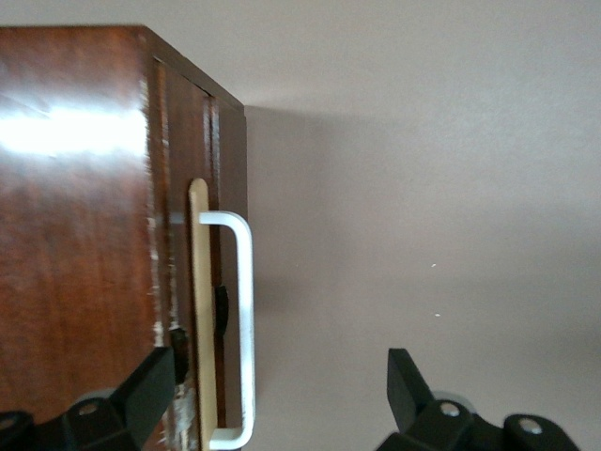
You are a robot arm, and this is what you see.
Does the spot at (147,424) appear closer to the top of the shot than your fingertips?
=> No.
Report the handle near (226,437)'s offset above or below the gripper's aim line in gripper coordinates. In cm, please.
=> You'd move 9.0 centimetres down.
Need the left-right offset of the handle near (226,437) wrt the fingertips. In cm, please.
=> I'd say 4.3 centimetres to the left.
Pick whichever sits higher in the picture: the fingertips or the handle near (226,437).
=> The fingertips are higher in the picture.
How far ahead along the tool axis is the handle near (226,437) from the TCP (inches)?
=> Close to 3.2 inches.
